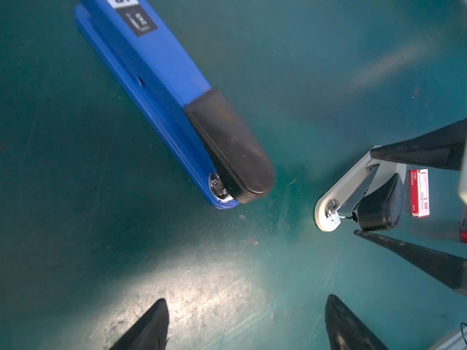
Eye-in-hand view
### Suppose the blue stapler near [163, 90] gets nudged to the left in the picture; would it end up more centred?
A: yes B: no
B

### If this photo were flipped top to bottom, would the blue stapler near [163, 90] appear to the left or right of the white stapler near [377, 203]?
A: left B: right
A

### Would tapping the white stapler near [377, 203] from the right move it closer to the middle of the image?
A: yes B: no
A

### Which wording, farther from or closer to, turns 'the blue stapler near [163, 90] is ___ the lens than the white stapler near [377, 203]' into a correct statement?
A: farther from B: closer to
B

### First claim: the white stapler near [377, 203] is closer to the camera than the blue stapler near [163, 90]. Second claim: the blue stapler near [163, 90] is closer to the camera than the white stapler near [377, 203]. Which should be rejected, the second claim or the first claim?
A: the second claim B: the first claim
B

